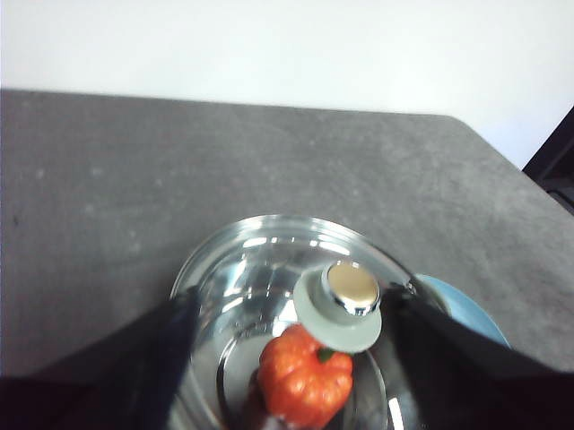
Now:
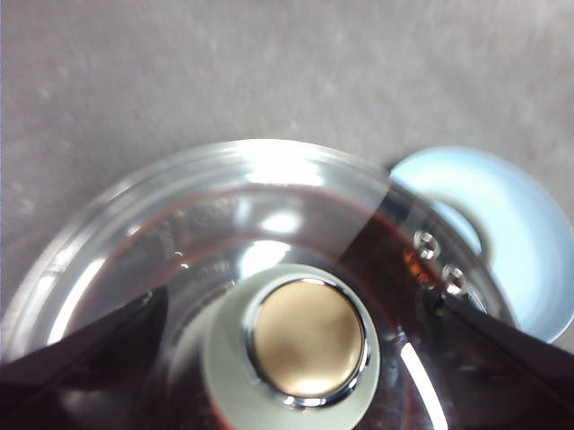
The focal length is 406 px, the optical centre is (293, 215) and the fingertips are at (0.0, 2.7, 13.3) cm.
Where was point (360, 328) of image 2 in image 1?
[376, 286]
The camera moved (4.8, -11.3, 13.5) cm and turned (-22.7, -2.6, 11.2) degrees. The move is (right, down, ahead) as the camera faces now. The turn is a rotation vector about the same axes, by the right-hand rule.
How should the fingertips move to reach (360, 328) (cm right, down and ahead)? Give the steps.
Same point in image 1: (376, 286)
Lens distortion: small
Corrected for the turn = (376, 286) rotated by (22.7, 2.6, -11.2) degrees = (394, 104)
Disparity in y = 104 - 328 = -224 px
Pixels from centre = 104 - 215 = -111 px
Depth = (focal length · move down - pixels from centre · move ahead) / disparity = (406 · (-11.3) - (-111) · 13.5) / (-224) = (-4587.8 - (-1498.5)) / (-224) = -3089.3 / (-224) = 13.8 cm
Right of the camera = (x - centre x) · depth / focal length = (360 - 293) · 13.8 / 406 = 2.3 cm
Down from the camera = (y - centre y) · depth / focal length = (328 - 215) · 13.8 / 406 = 3.8 cm
From the fingertips = (right, down, depth) - fingertips = (2.3, 3.8, 13.8) - (0.0, 2.7, 13.3) = (2.3, 1.1, 0.5) cm
If I closed now, would that point be between the fingertips? maybe
